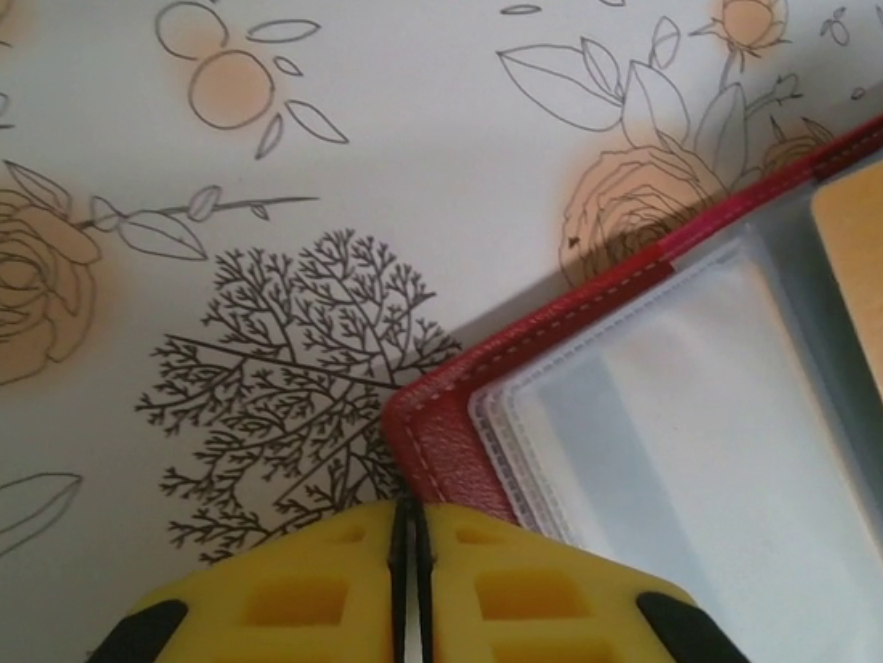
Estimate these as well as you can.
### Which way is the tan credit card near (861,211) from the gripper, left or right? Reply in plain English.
To bring the tool in line with the tan credit card near (861,211), nudge it right.

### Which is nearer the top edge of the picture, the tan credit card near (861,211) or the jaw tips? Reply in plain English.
The tan credit card near (861,211) is nearer the top of the picture than the jaw tips.

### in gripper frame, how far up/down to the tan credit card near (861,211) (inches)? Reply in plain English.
The TCP, moving up or down in the tool frame to center on the tan credit card near (861,211), needs to go 1.6 inches up.

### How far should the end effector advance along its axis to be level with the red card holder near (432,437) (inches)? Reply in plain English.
Along the gripper's pointing direction, the red card holder near (432,437) lies ahead of the fingertips by 0.3 inches.

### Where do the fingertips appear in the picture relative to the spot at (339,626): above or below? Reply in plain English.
In the picture, the fingertips are above the spot at (339,626).

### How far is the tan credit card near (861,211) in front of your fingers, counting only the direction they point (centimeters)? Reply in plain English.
Along the tool axis, the tan credit card near (861,211) sits beyond the tool tip by 3.2 centimeters.

